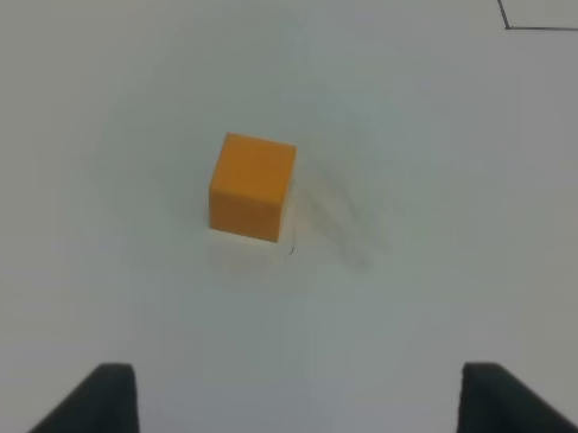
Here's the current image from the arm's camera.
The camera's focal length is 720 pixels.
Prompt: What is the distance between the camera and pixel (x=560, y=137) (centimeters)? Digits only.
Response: 45.1

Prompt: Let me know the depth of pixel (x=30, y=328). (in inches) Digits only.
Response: 14.7

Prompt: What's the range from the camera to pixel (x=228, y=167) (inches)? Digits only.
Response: 14.5

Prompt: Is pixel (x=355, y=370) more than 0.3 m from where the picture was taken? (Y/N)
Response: Y

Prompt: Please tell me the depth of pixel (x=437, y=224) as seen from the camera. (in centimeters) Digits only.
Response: 41.3

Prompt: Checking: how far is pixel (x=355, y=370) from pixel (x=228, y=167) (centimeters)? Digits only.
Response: 12.1

